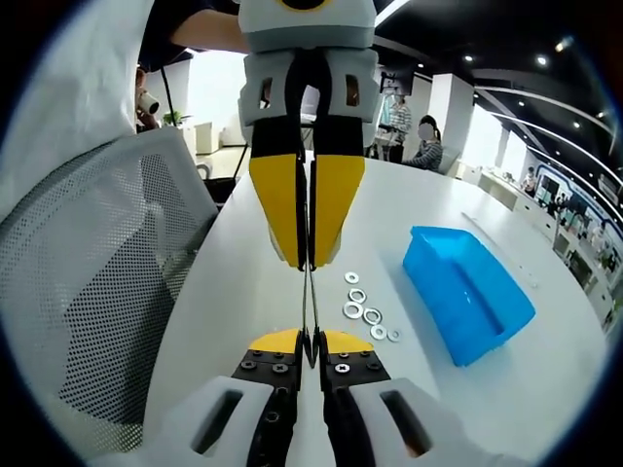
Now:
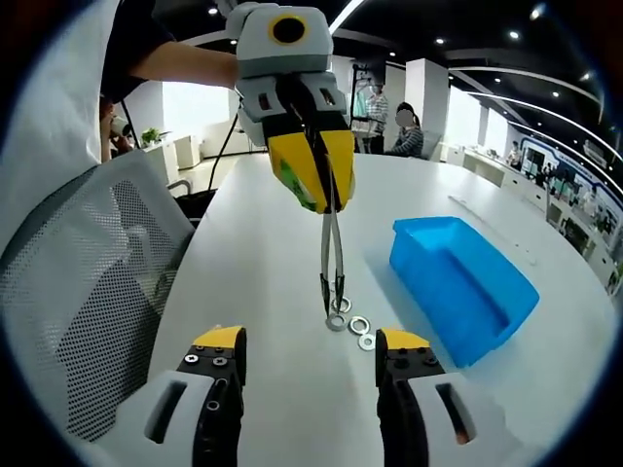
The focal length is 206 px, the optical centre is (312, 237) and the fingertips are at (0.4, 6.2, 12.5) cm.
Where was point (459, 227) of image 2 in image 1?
[469, 241]
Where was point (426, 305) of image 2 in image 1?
[432, 306]
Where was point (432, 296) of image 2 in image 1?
[438, 298]
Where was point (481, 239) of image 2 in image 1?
[488, 254]
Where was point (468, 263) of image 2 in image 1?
[474, 276]
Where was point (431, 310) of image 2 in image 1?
[436, 311]
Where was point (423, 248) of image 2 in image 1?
[436, 255]
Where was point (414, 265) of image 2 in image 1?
[424, 269]
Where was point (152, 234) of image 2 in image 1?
[174, 213]
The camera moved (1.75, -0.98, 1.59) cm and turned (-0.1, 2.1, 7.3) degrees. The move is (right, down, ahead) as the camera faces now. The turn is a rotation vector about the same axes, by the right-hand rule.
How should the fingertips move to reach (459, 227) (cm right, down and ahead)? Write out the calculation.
Match in image 1: (469, 241)
Lens distortion: too large to triangulate
Estimated depth ~ 23.0 cm
Right of the camera ~ 20.1 cm
Down from the camera ~ -1.5 cm
From the fingertips = (right, down, depth) - fingertips = (20.1, -1.5, 23.0) - (0.4, 6.2, 12.5) = (19.7, -7.7, 10.5) cm
Is that point where the fingertips would close? no
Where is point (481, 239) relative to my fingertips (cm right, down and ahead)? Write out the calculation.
Match in image 1: (488, 254)
Lens distortion: too large to triangulate
Estimated depth ~ 19.5 cm
Right of the camera ~ 21.2 cm
Down from the camera ~ 0.2 cm
From the fingertips = (right, down, depth) - fingertips = (21.2, 0.2, 19.5) - (0.4, 6.2, 12.5) = (20.8, -6.0, 7.0) cm
Is that point where the fingertips would close? no
